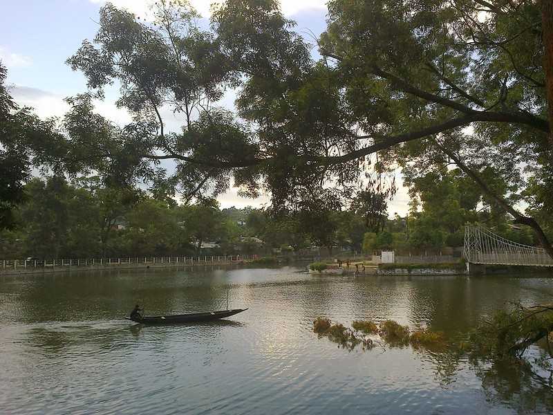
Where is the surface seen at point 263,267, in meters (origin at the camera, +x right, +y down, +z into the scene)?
(-1.97, 9.23, 66.38)

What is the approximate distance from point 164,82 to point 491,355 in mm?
11428

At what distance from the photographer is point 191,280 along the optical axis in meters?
41.5

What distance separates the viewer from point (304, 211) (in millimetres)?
8039

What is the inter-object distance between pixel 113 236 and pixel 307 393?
57.6 metres

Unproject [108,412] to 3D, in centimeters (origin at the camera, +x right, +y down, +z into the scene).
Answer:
(-374, 455, 955)

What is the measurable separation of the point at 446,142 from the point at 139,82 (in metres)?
9.13

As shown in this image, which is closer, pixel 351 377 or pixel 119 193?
pixel 119 193

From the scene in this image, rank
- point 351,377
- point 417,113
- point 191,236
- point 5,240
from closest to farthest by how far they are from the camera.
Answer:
point 417,113 → point 351,377 → point 5,240 → point 191,236

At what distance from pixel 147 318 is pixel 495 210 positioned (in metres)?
14.2

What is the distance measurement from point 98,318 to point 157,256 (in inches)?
1768

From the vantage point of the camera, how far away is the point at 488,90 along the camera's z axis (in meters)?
10.4

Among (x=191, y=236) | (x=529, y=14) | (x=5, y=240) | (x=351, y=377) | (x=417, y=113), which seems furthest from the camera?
(x=191, y=236)

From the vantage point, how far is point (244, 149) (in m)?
7.89

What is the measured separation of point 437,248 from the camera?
46.4m

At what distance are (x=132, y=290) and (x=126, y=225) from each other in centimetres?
3921

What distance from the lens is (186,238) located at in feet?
222

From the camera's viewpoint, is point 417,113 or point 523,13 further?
point 417,113

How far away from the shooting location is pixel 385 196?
7.68 metres

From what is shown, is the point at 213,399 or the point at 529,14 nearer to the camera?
the point at 529,14

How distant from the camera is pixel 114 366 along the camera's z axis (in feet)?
42.0

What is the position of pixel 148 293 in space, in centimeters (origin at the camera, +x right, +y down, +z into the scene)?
(-902, 606, 3027)

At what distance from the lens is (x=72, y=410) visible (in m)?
9.67
